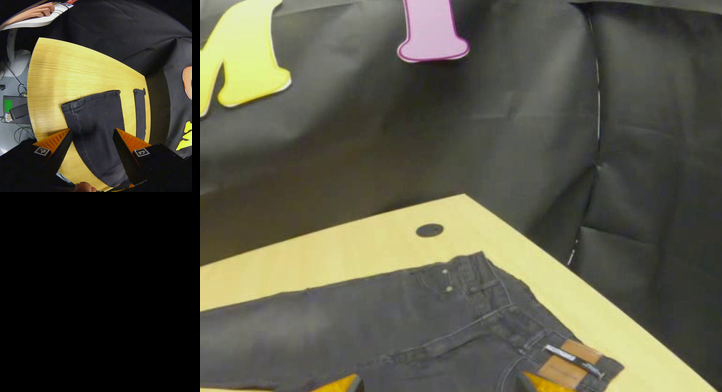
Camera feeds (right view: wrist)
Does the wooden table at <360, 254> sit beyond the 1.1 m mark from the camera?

No

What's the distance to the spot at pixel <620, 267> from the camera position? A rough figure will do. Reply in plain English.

0.84 m or so.

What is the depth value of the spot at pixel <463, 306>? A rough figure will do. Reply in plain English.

Maybe 0.33 m.

